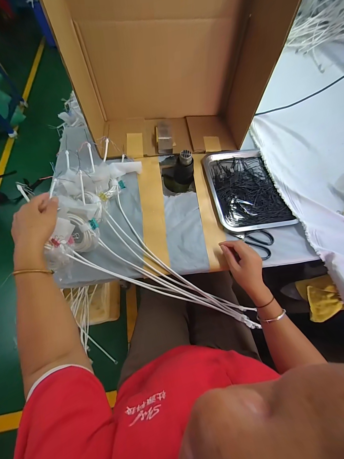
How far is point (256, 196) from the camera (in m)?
0.568
